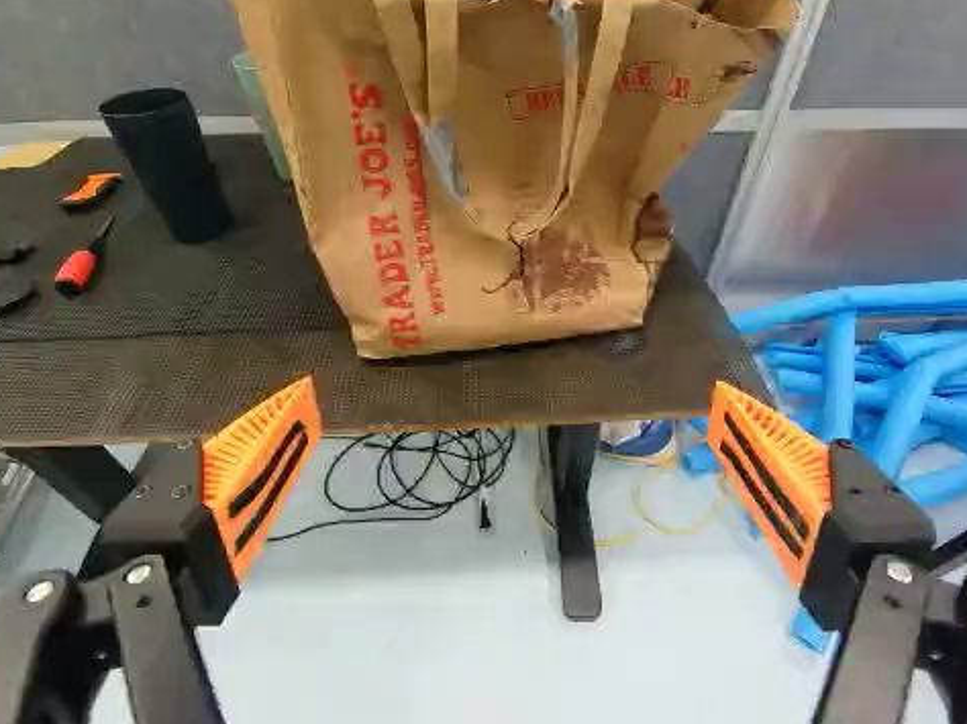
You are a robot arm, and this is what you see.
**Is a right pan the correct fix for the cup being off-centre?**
no

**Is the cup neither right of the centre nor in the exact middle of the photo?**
yes

